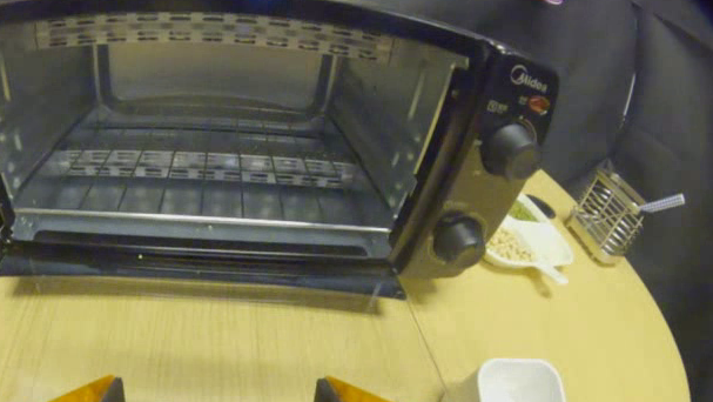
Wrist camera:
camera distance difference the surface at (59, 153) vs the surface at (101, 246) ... 38mm
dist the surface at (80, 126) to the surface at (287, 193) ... 195mm
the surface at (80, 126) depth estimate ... 257mm
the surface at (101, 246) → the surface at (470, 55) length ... 236mm
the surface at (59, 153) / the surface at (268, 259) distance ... 187mm
